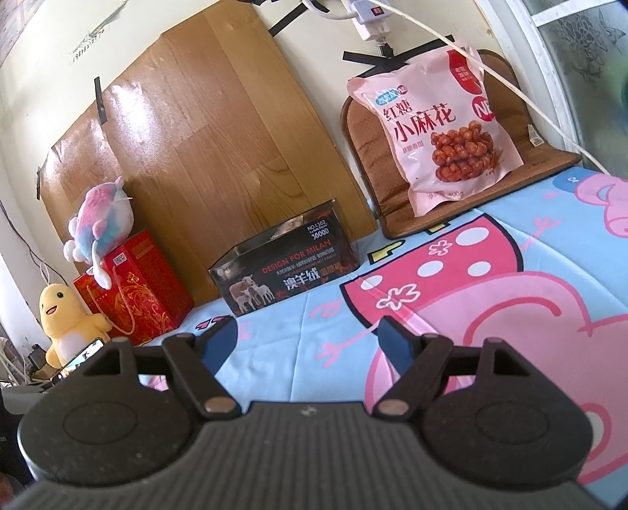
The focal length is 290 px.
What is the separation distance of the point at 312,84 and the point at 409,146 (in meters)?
0.206

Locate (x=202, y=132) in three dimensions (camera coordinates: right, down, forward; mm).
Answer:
(-189, -215, 477)

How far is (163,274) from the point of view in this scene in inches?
21.30

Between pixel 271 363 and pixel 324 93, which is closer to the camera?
pixel 271 363

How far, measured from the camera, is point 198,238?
56.5 centimetres

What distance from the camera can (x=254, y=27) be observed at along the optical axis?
40.4 centimetres

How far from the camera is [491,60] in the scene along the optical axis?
14.89 inches

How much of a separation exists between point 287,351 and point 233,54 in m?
0.481

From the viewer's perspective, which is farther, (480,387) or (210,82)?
(210,82)

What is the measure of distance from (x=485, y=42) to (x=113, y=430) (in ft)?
2.208

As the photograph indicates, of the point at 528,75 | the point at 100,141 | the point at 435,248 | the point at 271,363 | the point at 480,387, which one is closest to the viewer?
the point at 480,387

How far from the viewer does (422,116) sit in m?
0.354

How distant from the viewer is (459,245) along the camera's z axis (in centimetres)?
28.7

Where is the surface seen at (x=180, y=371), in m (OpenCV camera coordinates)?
(-0.033, 0.031, 0.066)

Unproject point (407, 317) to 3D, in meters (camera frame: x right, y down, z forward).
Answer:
(0.085, 0.056, 0.231)

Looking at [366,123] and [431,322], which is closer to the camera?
[431,322]

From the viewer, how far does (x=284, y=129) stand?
46.3 centimetres

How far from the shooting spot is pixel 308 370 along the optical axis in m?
0.235

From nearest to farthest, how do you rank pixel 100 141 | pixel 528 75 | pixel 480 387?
pixel 480 387 → pixel 528 75 → pixel 100 141

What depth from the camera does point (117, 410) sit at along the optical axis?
0.048 metres

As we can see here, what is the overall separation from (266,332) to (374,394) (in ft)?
0.591

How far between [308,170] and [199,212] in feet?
0.749

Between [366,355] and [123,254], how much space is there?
1.524 feet
